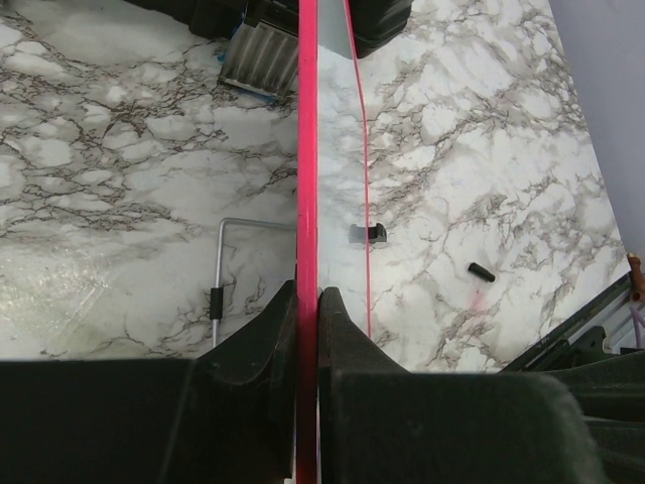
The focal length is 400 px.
Prompt: Point (590, 379) and point (295, 160): how much farther off is the second one?
Response: 26.3 cm farther.

Prompt: Find the depth of point (214, 23).
Response: It's about 34.5 cm away.

Prompt: In terms of distance to the camera, which is greater: point (537, 158) or point (428, 247)?
Response: Point (537, 158) lies farther out.

Prompt: So how far away from us is point (76, 59) in this picture?
Response: Roughly 30.8 cm.

